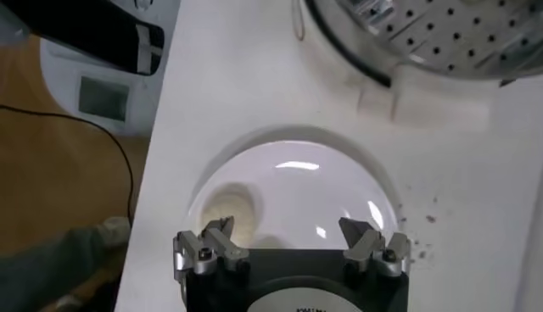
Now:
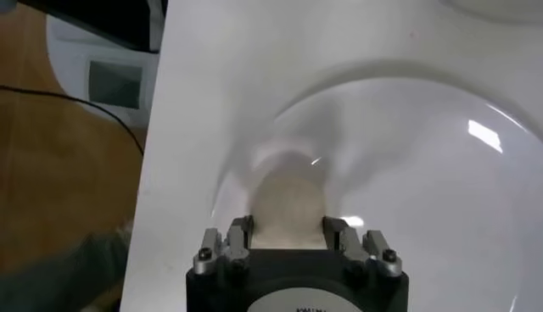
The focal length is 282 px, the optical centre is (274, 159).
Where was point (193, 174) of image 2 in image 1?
[175, 190]
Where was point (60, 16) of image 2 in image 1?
[63, 44]
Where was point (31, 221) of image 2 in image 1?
[9, 216]
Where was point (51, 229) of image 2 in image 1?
[29, 224]
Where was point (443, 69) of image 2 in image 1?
[333, 134]
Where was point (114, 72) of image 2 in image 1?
[103, 88]
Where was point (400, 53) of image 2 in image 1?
[308, 122]
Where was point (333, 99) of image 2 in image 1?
[264, 150]
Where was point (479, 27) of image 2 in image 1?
[354, 110]
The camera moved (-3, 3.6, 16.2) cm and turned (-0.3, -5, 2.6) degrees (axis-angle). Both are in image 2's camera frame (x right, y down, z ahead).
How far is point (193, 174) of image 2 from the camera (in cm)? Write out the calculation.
In image 1: (175, 190)
Lens distortion: small
Corrected for the turn = (175, 190) rotated by (0.3, 5, -2.6) degrees = (203, 192)
Parallax in y = 192 - 174 = 18 px
Pixels from centre = 192 - 159 = 33 px
Depth = (focal length * move down - pixels from centre * move ahead) / parallax = (282 * 3.6 - 33 * 16.2) / 18 = (1015.2 - 534.6) / 18 = 480.6 / 18 = 26.7 cm
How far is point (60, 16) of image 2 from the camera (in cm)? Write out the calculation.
In image 1: (63, 44)
Lens distortion: small
Corrected for the turn = (63, 44) rotated by (0.3, 5, -2.6) degrees = (94, 58)
Parallax in y = 58 - 16 = 42 px
Pixels from centre = 58 - 159 = -101 px
Depth = (focal length * move down - pixels from centre * move ahead) / parallax = (282 * 3.6 - (-101) * 16.2) / 42 = (1015.2 - (-1636.2)) / 42 = 2651.4 / 42 = 63.1 cm
